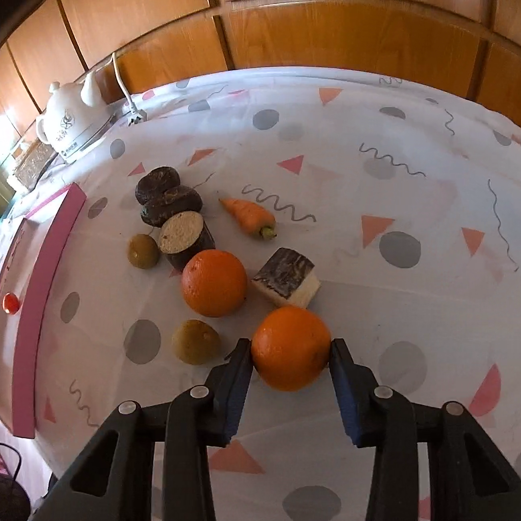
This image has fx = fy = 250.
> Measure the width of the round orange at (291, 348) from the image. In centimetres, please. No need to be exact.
4 centimetres
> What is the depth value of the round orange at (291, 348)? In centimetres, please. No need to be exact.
10 centimetres
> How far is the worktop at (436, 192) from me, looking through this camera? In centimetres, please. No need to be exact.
17 centimetres
